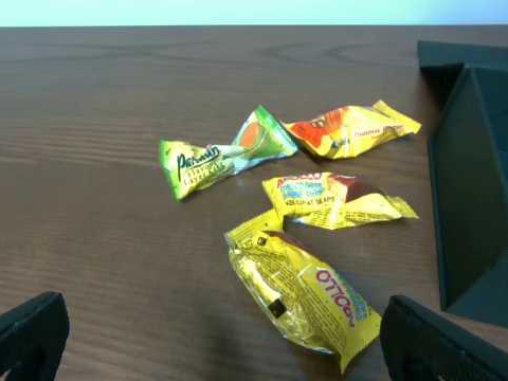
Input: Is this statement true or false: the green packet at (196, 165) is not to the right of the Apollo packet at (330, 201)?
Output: true
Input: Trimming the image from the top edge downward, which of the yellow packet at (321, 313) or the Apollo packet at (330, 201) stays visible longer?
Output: the yellow packet
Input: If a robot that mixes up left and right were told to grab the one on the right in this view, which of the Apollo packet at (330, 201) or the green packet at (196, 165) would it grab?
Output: the green packet
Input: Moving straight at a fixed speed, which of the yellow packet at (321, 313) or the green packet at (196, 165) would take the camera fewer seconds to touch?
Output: the yellow packet
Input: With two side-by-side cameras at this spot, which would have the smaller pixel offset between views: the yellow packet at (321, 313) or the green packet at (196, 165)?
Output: the green packet
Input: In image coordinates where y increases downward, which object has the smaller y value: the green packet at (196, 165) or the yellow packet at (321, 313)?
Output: the green packet
